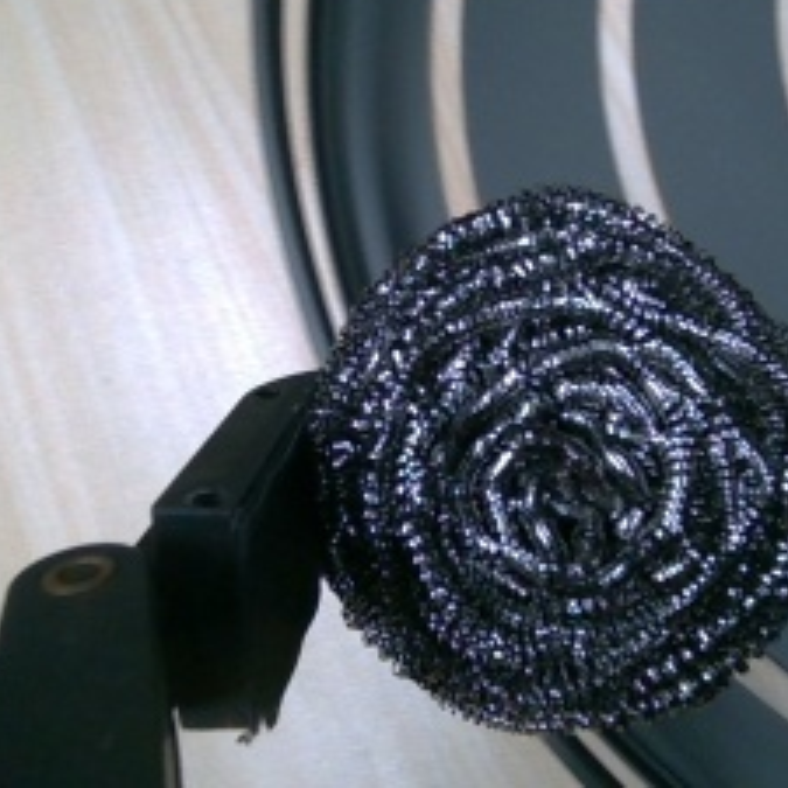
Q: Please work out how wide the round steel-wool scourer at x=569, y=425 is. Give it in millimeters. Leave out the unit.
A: 46
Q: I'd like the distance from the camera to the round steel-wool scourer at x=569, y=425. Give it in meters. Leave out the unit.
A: 0.064
